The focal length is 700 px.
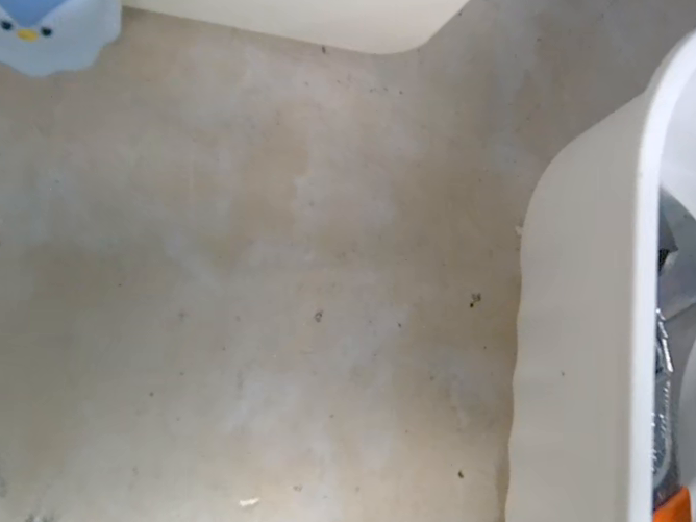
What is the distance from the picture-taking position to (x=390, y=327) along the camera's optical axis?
17.9cm

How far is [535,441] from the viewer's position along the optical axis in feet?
0.542

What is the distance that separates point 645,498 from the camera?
119mm

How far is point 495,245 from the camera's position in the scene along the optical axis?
19.1 centimetres

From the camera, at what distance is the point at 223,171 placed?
0.172 metres

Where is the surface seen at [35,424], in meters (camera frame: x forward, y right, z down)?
(0.155, -0.061, 0.031)

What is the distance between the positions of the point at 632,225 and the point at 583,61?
9.7cm

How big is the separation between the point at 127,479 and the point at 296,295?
0.168ft

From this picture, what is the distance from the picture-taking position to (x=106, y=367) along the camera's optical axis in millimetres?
160

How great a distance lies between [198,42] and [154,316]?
0.200 feet

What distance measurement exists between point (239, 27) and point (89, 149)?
0.043 m

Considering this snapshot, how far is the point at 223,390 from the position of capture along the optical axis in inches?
6.52

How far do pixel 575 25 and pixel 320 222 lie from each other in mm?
103

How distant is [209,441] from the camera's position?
0.163 m

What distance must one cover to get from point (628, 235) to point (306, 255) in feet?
0.258

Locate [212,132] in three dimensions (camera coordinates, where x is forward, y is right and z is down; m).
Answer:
(0.172, -0.030, -0.028)

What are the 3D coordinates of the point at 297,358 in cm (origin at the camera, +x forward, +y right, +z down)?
(17.1, -1.0, 2.2)

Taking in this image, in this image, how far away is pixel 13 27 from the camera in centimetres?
13.1
